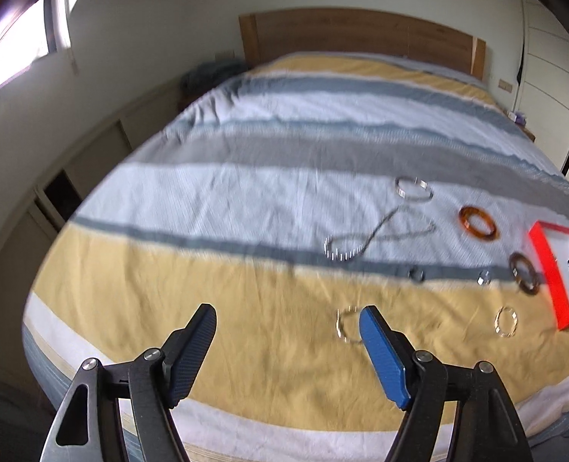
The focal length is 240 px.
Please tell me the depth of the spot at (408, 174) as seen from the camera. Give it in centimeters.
Close to 38.4 centimeters.
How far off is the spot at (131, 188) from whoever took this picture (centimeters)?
Roughly 41.7 centimeters from the viewpoint.
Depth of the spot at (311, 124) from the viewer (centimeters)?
It's roughly 56.2 centimeters from the lens.
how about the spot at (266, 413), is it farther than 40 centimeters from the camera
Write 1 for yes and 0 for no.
0
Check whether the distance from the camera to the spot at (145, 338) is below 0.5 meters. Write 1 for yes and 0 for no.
1
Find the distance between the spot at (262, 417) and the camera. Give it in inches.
Roughly 6.4 inches.
